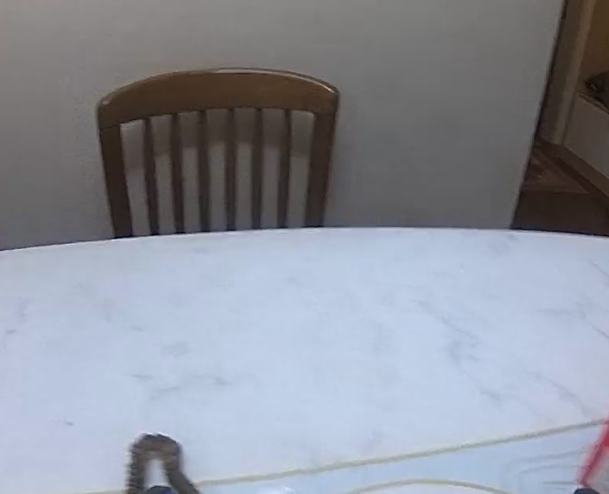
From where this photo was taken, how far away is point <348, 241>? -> 59.9 cm.
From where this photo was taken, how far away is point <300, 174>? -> 120.1 cm.
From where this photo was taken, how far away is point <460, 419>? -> 39.7 cm.
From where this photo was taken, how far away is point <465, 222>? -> 147.5 cm.
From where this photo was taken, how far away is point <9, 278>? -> 52.5 cm.
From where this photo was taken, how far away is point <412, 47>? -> 120.9 cm.
